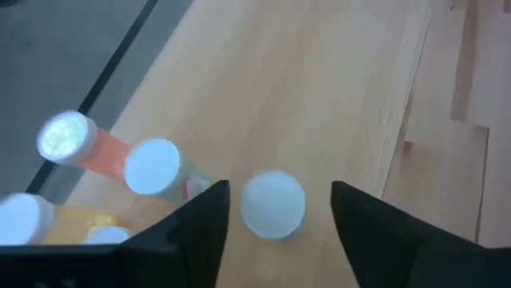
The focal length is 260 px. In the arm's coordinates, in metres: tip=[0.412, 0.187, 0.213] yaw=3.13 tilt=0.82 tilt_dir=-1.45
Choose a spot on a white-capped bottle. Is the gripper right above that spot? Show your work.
White-capped bottle: pixel (272, 203)
Where the gripper would land: (281, 191)
Error right in the image ~ -0.003 m
Error up in the image ~ -0.007 m
Image right, in the arm's axes = (cos(yaw), sin(yaw)) = (cos(3.13), sin(3.13)) = (-1.000, 0.012)
Image up, in the arm's axes = (-sin(yaw), cos(yaw)) = (-0.012, -1.000)
Move = error right * image right + error up * image up = -0.003 * (-1.000, 0.012) + (-0.007) * (-0.012, -1.000) = (0.003, 0.007) m
New position = tip + move = (0.412, 0.187) + (0.003, 0.007) = (0.415, 0.194) m
Distance to move = sqrt(0.003**2 + 0.007**2) = 0.008 m
Lined up (within 0.02 m)? 0.008 < 0.02, so yes
